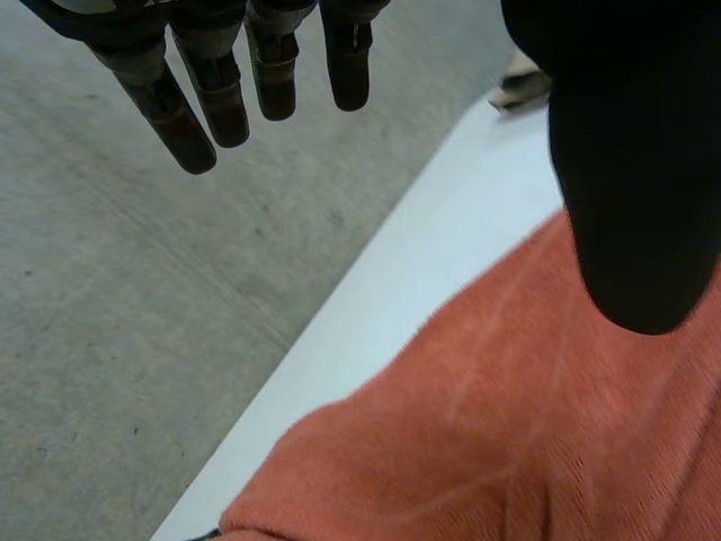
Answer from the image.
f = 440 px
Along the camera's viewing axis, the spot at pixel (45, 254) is 20 inches out.
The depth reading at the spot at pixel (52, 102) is 21 inches.
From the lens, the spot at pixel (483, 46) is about 39 inches away.
